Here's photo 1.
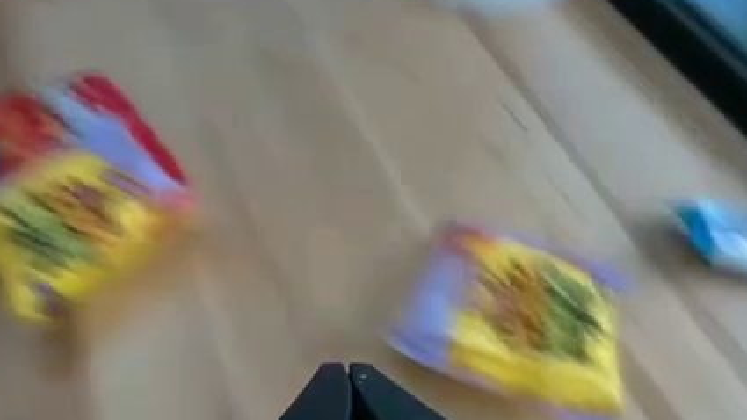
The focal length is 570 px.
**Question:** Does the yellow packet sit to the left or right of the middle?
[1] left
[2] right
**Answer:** [2]

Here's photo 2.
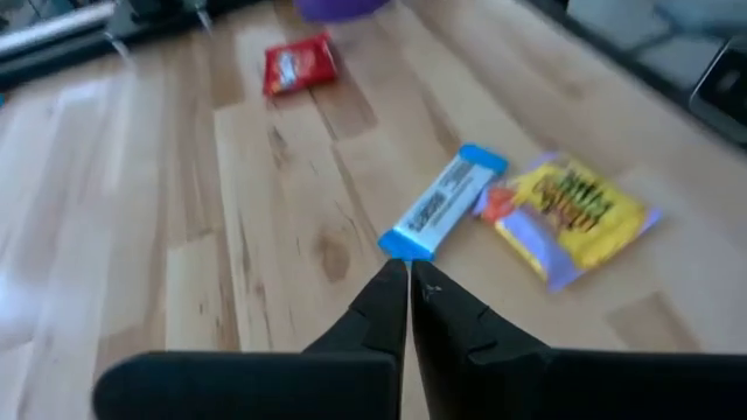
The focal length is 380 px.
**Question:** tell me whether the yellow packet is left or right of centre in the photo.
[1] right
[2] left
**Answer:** [1]

